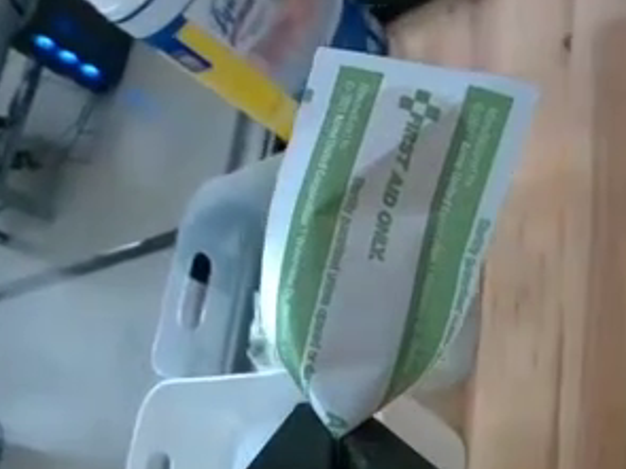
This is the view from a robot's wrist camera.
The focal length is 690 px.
Input: Grasp planning: width of the green-and-white packet at pixel (410, 128)?
Output: 0.031 meters
Input: Length of the green-and-white packet at pixel (410, 128)?
Output: 0.052 meters
